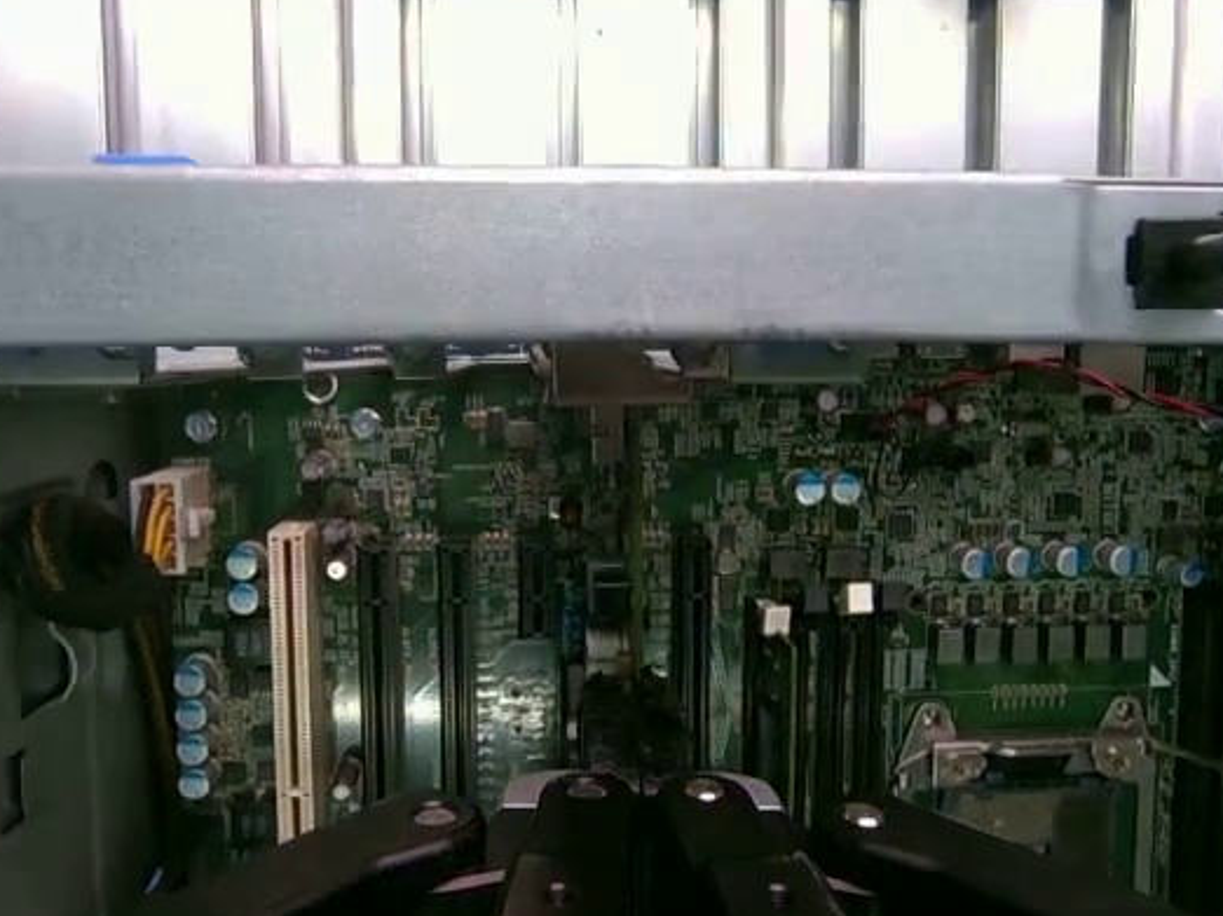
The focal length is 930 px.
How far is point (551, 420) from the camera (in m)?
0.240
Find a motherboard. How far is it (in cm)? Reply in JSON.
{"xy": [903, 575], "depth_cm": 24.9}
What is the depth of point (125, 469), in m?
0.229
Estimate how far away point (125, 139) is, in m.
0.245
